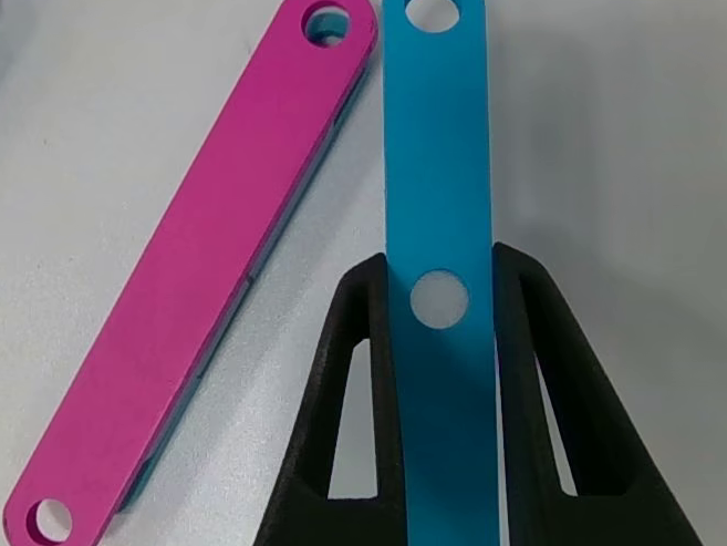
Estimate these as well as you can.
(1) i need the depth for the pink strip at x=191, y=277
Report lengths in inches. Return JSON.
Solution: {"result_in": 5.6}
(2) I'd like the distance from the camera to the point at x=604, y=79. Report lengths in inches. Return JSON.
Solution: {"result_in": 5.9}
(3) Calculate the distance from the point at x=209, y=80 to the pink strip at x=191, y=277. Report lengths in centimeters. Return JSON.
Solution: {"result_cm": 4.4}
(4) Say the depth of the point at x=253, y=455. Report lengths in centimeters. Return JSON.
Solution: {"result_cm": 15.0}
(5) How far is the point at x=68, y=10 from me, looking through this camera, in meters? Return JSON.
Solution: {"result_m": 0.161}
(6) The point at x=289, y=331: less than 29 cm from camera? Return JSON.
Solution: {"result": true}
